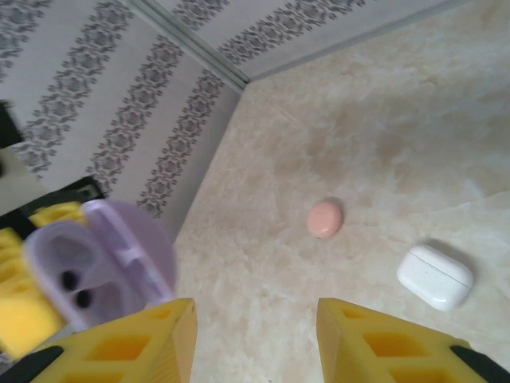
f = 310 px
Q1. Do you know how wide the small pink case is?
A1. Approximately 4.6 cm

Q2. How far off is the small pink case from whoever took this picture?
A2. Approximately 40.0 cm

